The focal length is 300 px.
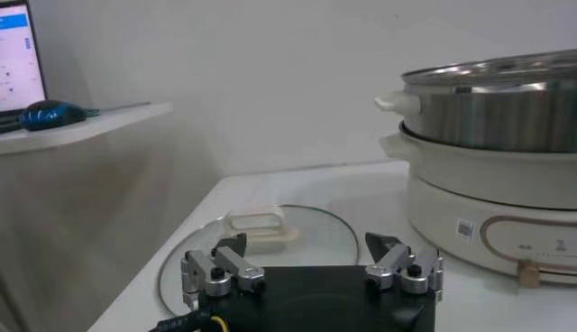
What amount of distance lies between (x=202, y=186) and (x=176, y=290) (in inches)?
17.92

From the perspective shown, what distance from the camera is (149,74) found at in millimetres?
726

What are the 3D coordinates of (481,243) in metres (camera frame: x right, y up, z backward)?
(0.208, -0.081, -0.321)

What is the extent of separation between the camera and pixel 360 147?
0.73m

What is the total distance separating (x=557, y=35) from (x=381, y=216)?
55.2cm

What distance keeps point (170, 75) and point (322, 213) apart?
0.51 metres

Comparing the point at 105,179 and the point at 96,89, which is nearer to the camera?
the point at 96,89

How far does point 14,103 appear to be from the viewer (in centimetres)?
64.9

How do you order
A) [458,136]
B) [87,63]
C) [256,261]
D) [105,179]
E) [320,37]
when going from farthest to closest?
[105,179] > [87,63] > [320,37] > [256,261] > [458,136]

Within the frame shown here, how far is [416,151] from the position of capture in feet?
1.20

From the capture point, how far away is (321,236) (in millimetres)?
448

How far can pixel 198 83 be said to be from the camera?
0.72m

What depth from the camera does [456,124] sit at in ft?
1.01

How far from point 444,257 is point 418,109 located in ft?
0.62

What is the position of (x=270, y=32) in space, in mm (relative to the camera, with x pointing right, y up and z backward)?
(-48, 309, -669)

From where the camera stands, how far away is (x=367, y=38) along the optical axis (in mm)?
652

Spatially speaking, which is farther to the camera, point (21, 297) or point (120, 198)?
point (21, 297)

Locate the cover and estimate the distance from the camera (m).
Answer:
(315, 235), 0.455 m
